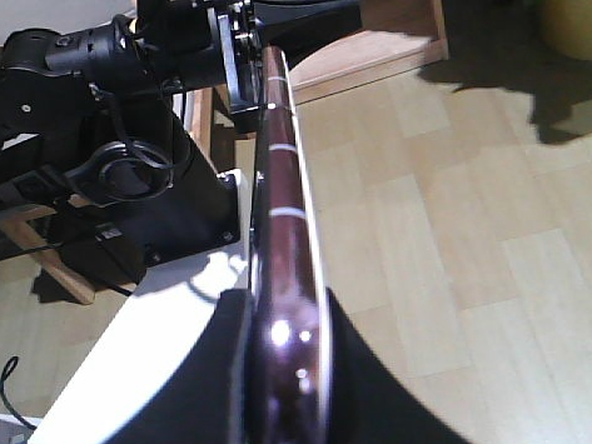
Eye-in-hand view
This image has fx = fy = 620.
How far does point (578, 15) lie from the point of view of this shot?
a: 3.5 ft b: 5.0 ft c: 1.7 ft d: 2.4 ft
b
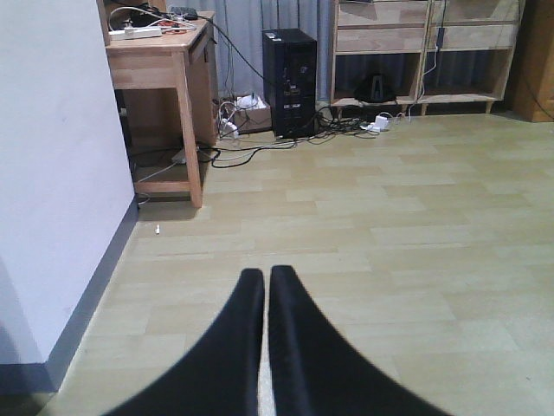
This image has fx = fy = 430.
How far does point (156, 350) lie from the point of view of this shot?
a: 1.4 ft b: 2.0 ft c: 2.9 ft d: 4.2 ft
d
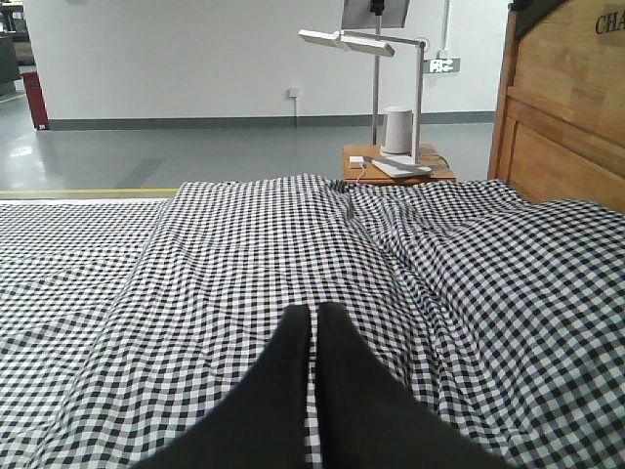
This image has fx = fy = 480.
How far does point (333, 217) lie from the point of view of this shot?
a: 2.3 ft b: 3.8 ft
b
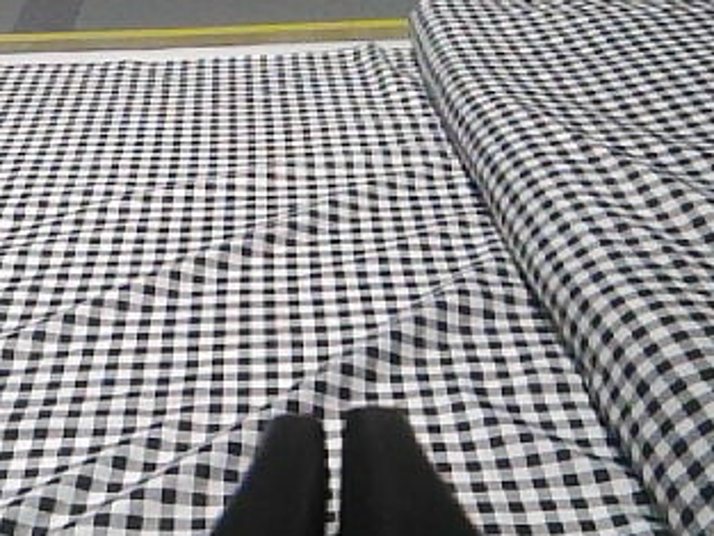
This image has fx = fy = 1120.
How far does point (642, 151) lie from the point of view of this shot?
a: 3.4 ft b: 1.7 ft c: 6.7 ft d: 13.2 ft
a
